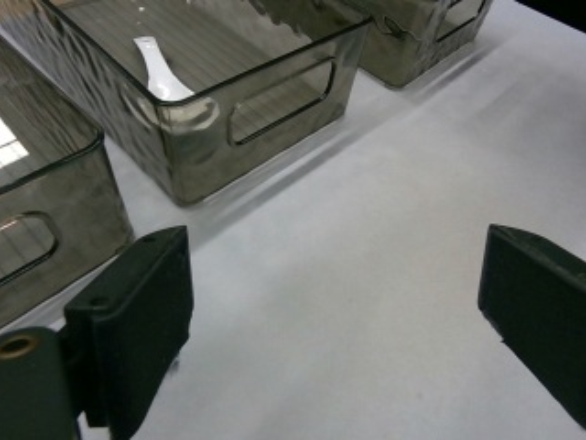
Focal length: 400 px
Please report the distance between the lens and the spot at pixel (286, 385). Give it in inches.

~7.3 inches

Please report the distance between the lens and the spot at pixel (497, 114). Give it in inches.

~12.9 inches

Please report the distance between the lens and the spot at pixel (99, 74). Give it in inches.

~8.4 inches

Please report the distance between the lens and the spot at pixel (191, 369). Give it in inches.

~7.3 inches

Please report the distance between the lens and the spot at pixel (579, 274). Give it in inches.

~2.8 inches

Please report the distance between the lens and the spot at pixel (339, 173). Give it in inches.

~10.5 inches

